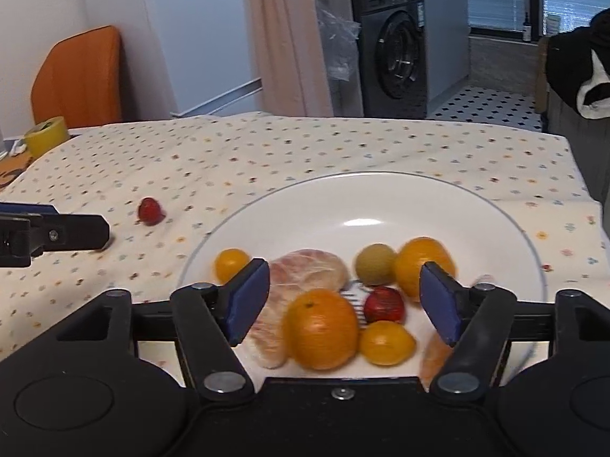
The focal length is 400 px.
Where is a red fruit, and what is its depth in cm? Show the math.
Location: (384, 304)
Endpoints: (363, 305), (405, 305)
Size in pixels = 405 - 363 = 42 px
True size ≈ 2.3 cm
Depth = focal length × true size / size in pixels = 400 × 2.3 / 42 = 21.9 cm
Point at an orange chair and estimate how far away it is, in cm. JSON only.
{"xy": [78, 82], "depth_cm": 103.5}
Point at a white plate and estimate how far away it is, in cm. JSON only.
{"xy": [438, 194], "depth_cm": 27.0}
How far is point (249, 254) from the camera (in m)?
0.257
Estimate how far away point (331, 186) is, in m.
0.293
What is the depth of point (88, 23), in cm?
115.7
